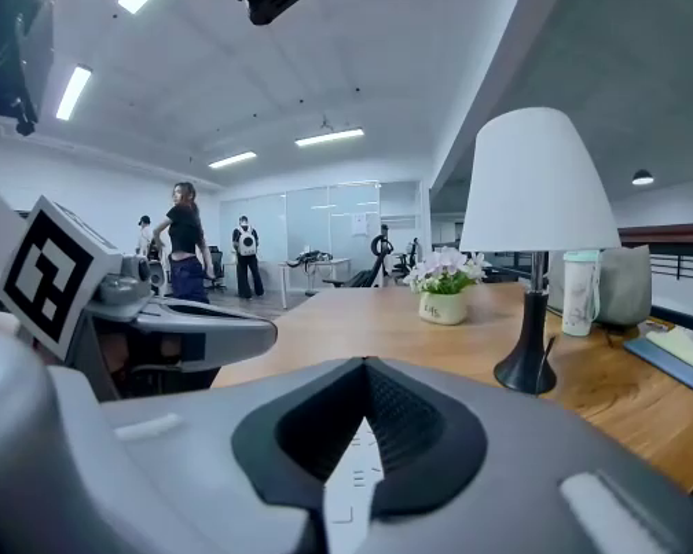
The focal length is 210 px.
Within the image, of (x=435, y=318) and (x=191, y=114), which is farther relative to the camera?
(x=191, y=114)

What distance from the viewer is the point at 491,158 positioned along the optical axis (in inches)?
7.01

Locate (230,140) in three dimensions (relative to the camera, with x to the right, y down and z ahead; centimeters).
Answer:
(-269.1, -298.4, 383.2)

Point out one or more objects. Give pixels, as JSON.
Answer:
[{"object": "strip", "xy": [349, 483]}]

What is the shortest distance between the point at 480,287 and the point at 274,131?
4732 millimetres

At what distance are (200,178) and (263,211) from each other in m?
1.813

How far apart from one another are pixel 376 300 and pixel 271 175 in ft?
15.479

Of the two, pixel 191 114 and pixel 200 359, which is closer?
pixel 200 359

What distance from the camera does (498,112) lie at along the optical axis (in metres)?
2.094

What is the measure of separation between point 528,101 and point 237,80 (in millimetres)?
4350

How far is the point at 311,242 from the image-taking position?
4.308 m

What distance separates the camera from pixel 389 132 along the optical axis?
11.851ft

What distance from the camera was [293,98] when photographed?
277.9cm

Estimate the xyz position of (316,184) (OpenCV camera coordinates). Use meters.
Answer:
(-0.652, -1.939, 4.142)

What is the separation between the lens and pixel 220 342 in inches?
4.88

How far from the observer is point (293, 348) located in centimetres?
42.1

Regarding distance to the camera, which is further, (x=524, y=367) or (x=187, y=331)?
(x=524, y=367)

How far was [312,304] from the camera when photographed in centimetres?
75.7
